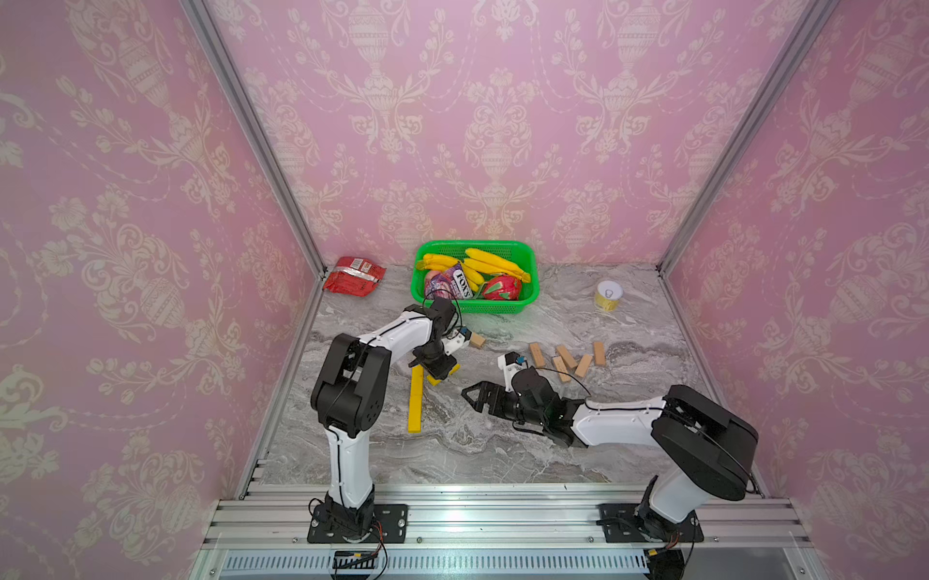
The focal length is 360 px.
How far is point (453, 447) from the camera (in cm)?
85.9
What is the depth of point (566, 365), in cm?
98.3
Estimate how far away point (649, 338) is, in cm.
105.6
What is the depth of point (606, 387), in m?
0.95
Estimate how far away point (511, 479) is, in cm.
81.2
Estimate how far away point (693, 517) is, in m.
0.76
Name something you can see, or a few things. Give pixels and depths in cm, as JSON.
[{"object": "wooden block right one", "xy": [537, 355], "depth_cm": 100.1}, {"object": "red dragon fruit", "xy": [504, 286], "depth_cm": 105.8}, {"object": "wooden block right two", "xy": [569, 361], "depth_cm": 99.1}, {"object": "wooden block right four", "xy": [599, 346], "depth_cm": 103.1}]
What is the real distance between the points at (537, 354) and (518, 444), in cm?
25.3
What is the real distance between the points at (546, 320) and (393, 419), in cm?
52.5
